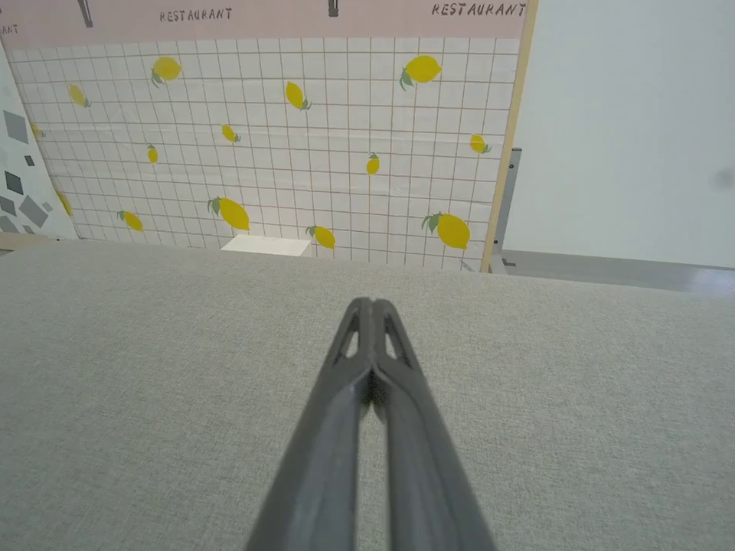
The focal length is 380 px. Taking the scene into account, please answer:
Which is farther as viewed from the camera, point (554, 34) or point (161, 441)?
point (554, 34)

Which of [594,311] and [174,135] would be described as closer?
[594,311]

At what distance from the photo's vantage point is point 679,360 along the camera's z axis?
319 mm

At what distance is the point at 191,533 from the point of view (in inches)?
7.83

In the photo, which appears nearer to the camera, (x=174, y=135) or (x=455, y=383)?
(x=455, y=383)

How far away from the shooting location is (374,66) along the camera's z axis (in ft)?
2.590

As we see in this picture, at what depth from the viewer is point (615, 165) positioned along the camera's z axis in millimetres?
951

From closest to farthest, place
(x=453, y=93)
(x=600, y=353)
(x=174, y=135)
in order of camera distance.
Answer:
1. (x=600, y=353)
2. (x=453, y=93)
3. (x=174, y=135)

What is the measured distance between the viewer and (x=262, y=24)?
782 millimetres

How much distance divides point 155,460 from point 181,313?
16.0 cm

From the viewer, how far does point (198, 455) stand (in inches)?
9.27

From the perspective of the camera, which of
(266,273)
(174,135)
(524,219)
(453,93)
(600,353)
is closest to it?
(600,353)

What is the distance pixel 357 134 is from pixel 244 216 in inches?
15.32

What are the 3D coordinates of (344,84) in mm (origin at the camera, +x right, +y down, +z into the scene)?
(-48, -415, 815)

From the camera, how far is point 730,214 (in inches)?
37.67

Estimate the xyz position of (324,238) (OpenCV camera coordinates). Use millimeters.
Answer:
(-115, -99, 1014)

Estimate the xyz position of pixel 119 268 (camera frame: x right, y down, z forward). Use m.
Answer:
(-0.303, -0.009, 0.451)

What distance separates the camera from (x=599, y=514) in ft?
0.681

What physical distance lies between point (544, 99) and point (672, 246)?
0.542m

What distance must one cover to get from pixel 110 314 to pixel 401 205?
691 millimetres

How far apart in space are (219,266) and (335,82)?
1.830 ft

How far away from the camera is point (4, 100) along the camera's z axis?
3.173 feet

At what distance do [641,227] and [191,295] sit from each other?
1.119m
